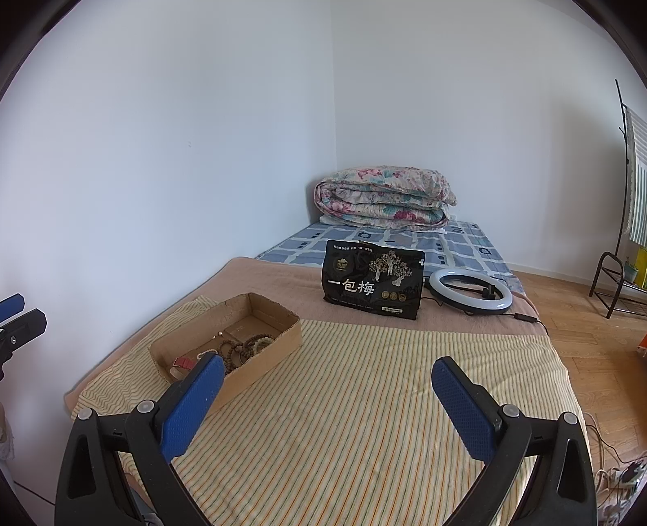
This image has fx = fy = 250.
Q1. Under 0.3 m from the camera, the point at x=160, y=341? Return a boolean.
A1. False

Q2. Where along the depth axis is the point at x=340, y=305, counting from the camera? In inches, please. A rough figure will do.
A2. 23 in

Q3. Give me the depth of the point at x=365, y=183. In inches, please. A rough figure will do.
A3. 48 in

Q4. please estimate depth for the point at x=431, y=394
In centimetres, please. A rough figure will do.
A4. 33 cm

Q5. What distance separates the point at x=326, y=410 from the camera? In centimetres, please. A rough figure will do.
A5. 32 cm

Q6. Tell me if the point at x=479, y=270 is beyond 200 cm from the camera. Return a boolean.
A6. False

